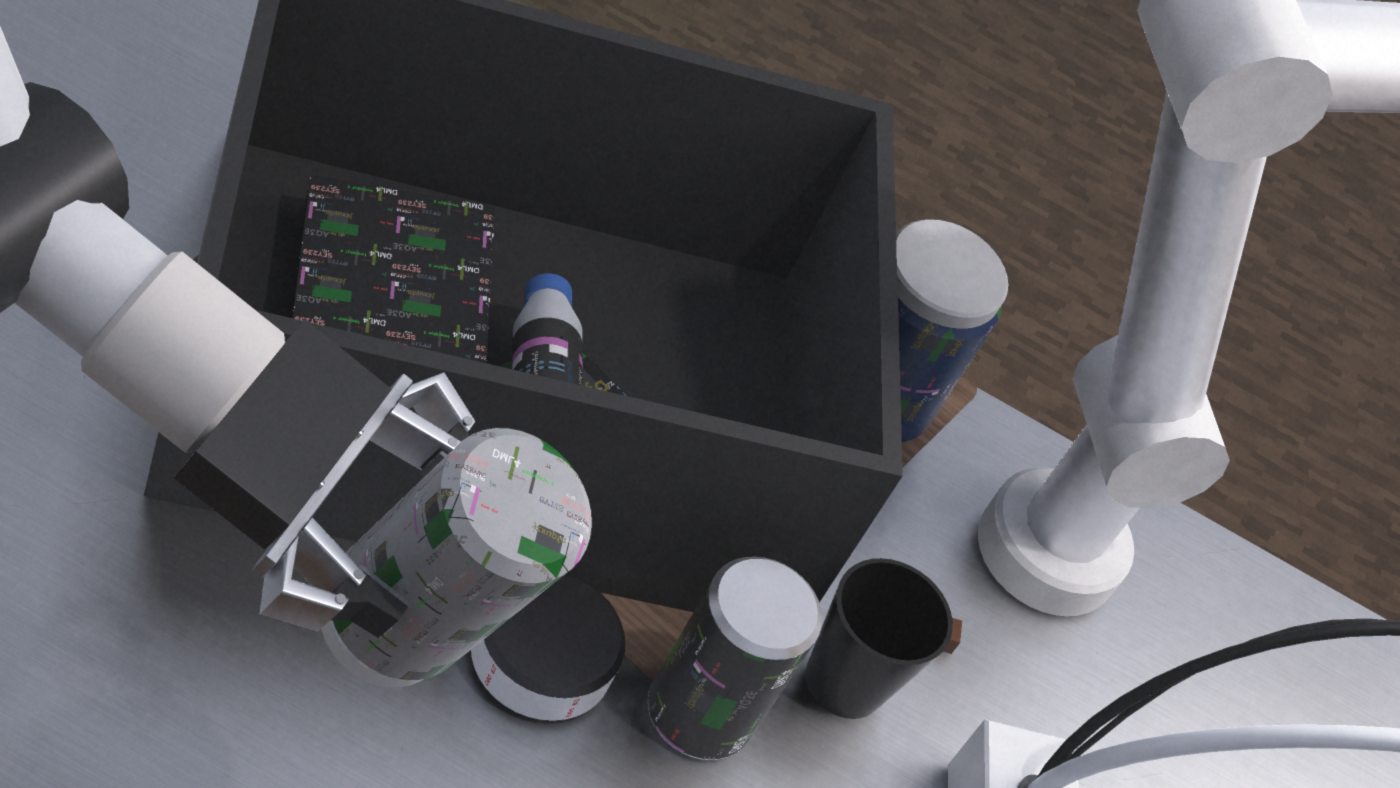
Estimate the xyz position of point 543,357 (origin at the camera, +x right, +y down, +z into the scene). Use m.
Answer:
(-0.093, -0.022, 1.399)

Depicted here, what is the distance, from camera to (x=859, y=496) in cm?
132.9

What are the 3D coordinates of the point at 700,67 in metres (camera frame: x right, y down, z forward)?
(0.000, -0.204, 1.470)

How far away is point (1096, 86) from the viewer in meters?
3.190

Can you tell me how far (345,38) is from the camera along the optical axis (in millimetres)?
1461

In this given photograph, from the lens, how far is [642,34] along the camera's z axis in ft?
9.718

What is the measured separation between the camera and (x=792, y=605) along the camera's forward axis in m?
1.295

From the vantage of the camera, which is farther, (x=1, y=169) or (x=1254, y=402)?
(x=1254, y=402)

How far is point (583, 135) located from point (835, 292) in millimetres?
193

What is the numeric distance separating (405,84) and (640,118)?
15.1 cm

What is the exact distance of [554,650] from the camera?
1.333 m

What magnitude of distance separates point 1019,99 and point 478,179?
1.687 m

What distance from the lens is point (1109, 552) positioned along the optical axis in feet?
4.971

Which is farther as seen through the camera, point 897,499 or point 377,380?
point 897,499

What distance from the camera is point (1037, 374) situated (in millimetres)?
2816

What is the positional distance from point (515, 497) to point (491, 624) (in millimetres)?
68

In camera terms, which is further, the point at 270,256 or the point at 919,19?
the point at 919,19
